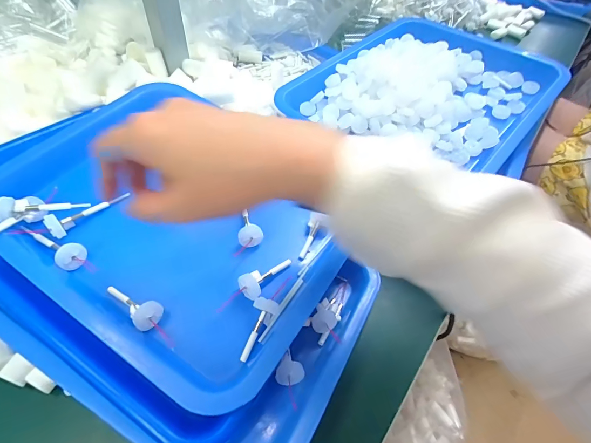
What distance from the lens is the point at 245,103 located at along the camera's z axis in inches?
15.90

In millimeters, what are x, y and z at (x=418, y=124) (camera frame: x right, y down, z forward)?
(151, -119, 405)

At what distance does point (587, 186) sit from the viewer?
29.24 inches

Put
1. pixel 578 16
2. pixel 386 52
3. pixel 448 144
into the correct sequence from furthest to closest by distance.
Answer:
1. pixel 578 16
2. pixel 386 52
3. pixel 448 144

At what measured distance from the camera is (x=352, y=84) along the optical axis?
1.412 feet

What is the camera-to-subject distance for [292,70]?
0.582 m

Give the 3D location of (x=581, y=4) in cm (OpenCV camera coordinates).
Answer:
(78.0, -59.3, 88.7)

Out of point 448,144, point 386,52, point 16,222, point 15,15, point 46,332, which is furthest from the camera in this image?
point 15,15

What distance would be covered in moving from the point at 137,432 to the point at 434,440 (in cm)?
56.6

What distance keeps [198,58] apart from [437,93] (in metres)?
0.356

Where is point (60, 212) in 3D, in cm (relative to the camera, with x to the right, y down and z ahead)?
(-20.1, -0.8, 29.1)

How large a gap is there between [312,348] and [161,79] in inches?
14.90

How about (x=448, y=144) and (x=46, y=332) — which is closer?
(x=46, y=332)

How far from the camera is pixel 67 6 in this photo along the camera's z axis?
55.8cm

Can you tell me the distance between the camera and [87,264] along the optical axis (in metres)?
0.273

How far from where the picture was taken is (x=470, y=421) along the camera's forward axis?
80.8cm

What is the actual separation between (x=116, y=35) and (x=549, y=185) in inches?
38.21

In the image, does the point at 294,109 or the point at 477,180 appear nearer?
the point at 477,180

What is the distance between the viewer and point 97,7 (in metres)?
0.543

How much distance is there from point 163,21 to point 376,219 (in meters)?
0.393

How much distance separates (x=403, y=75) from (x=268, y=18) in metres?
0.257

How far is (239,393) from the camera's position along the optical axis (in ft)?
0.715

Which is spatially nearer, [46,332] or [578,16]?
[46,332]
